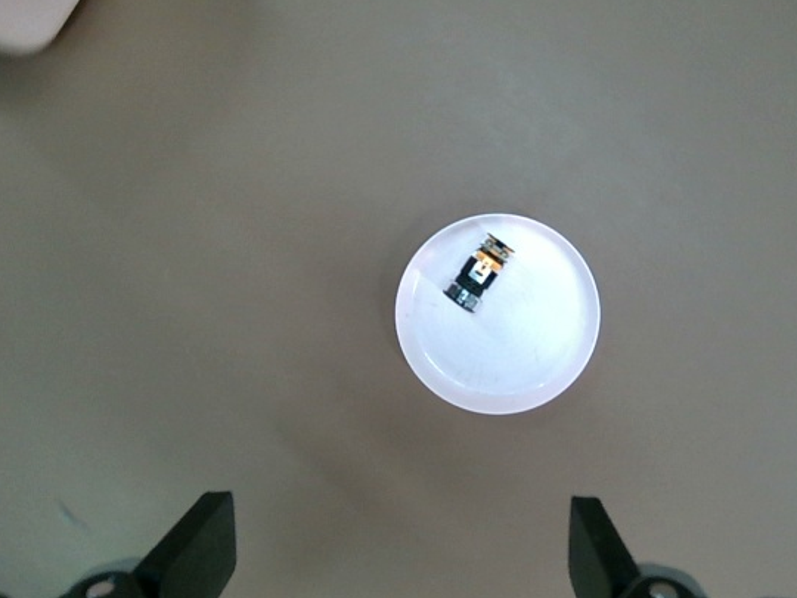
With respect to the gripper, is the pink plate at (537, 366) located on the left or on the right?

right

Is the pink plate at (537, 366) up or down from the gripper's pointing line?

down

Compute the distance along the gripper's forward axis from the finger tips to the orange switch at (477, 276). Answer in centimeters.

~34.8 centimeters

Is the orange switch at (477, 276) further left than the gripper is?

no

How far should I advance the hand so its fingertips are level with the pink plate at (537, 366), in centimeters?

~37.1 centimeters

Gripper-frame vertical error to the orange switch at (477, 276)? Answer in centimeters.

4.2 centimeters up

